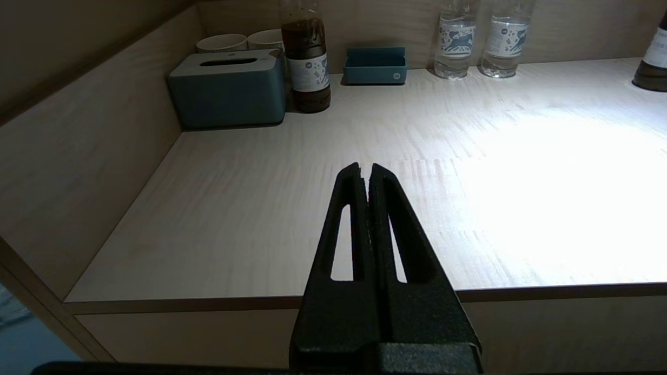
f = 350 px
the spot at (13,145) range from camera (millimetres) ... 273
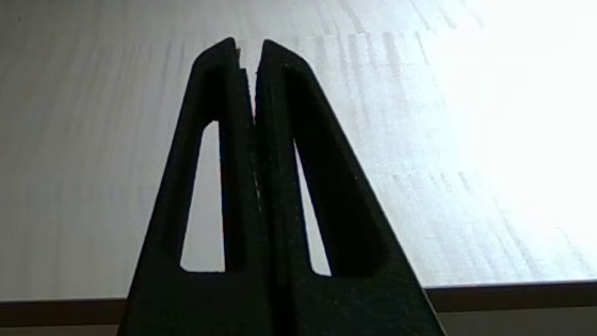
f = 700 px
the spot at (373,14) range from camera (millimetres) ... 485
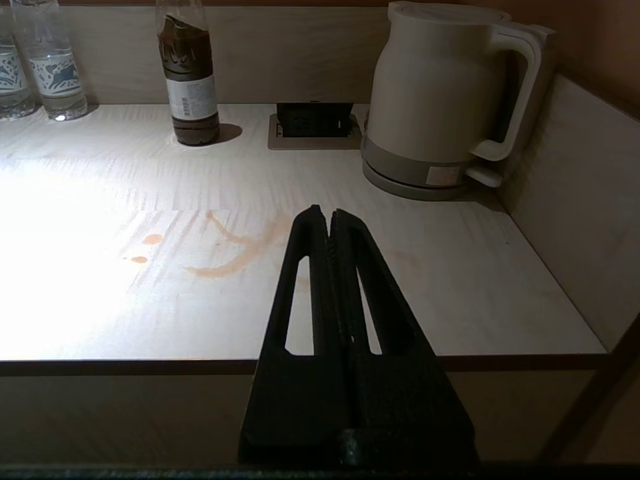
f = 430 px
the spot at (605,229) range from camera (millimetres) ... 353
